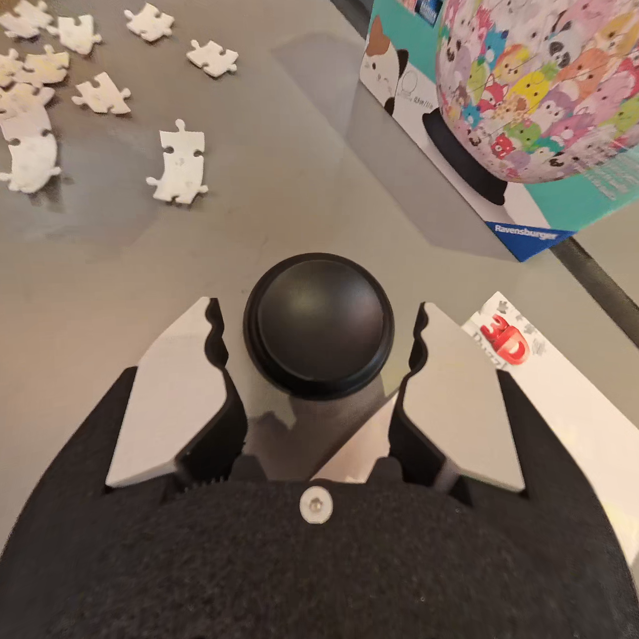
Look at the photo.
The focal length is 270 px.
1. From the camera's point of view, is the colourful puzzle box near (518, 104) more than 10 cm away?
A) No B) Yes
B
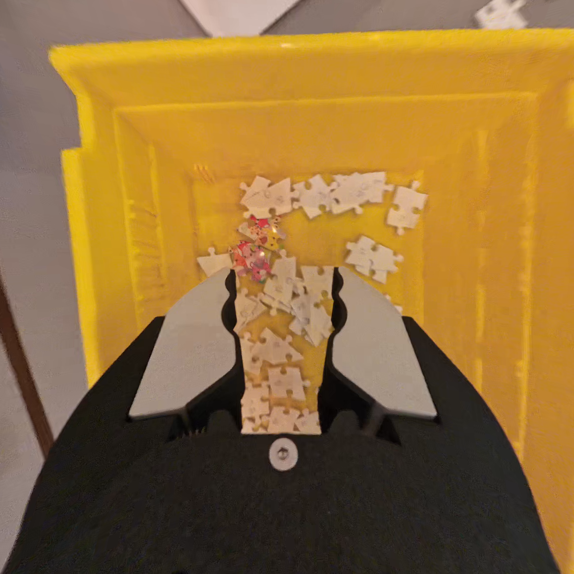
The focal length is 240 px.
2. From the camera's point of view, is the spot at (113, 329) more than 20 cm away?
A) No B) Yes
A
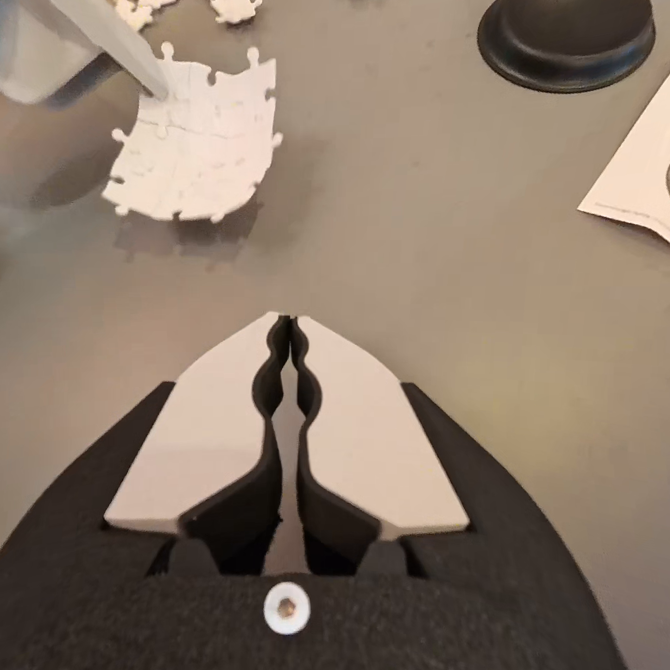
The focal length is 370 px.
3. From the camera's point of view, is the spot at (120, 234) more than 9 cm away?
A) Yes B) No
A
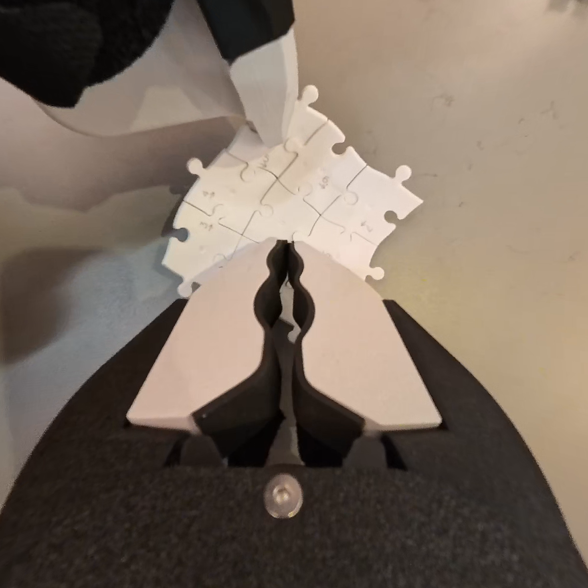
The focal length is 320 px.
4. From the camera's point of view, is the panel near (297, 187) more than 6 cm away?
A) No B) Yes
B
